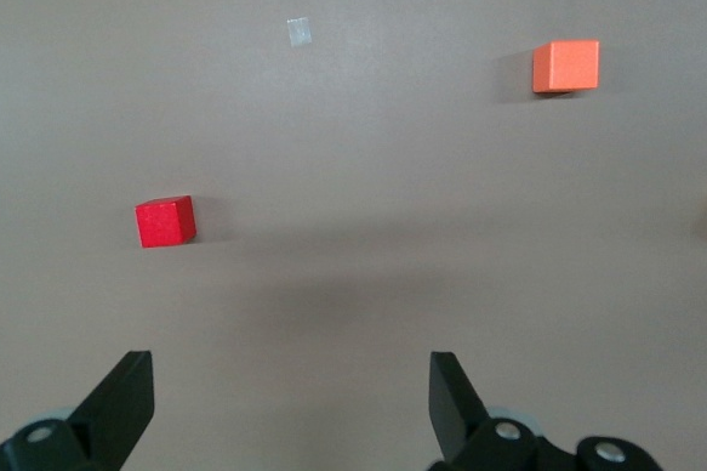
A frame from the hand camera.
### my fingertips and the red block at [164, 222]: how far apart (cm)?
Around 39.5 cm

